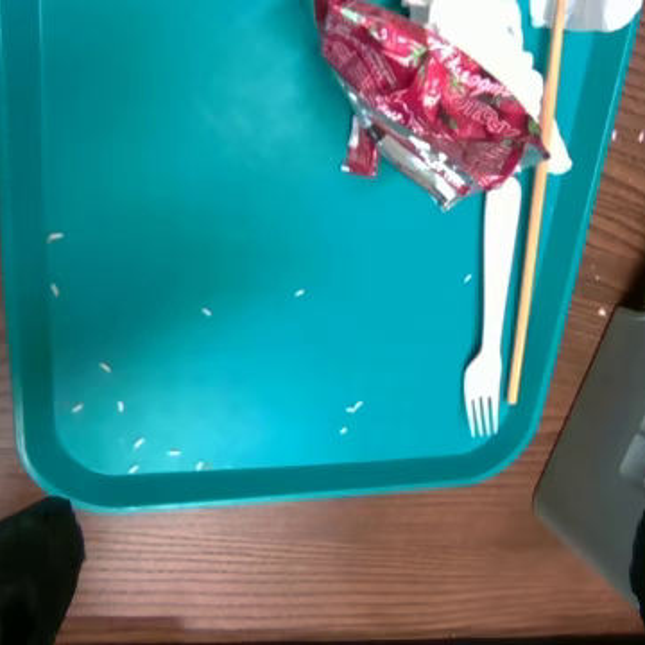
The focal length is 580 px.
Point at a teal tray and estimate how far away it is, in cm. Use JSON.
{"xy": [171, 106], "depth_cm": 26.4}
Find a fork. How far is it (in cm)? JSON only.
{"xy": [497, 217], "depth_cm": 32.7}
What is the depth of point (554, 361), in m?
0.366
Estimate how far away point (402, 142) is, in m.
0.286
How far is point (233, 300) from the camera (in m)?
0.302
